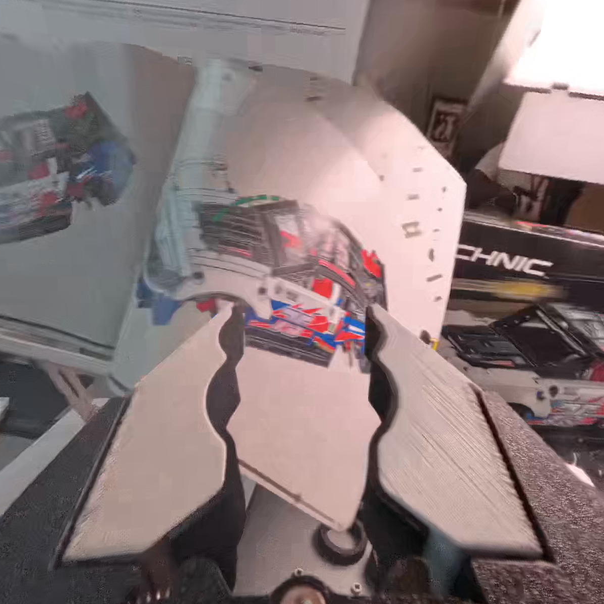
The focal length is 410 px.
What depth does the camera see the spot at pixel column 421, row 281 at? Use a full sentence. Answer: The depth at the spot at pixel column 421, row 281 is 0.278 meters.
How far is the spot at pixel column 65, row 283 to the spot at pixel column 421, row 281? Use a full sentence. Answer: A string stretched from the spot at pixel column 65, row 283 to the spot at pixel column 421, row 281 would measure 0.237 meters.
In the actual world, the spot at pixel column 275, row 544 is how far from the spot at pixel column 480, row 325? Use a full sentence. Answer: As the crow flies, the spot at pixel column 275, row 544 to the spot at pixel column 480, row 325 is 0.279 meters.
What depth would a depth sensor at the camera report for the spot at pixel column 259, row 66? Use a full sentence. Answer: The distance between the lens and the spot at pixel column 259, row 66 is 0.257 meters.
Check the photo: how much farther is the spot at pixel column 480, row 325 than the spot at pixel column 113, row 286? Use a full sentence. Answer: Subtracting the depth of the spot at pixel column 113, row 286 from that of the spot at pixel column 480, row 325 gives 0.129 meters.
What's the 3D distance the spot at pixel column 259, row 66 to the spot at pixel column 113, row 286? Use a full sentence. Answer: The actual distance between the spot at pixel column 259, row 66 and the spot at pixel column 113, row 286 is close to 0.160 meters.
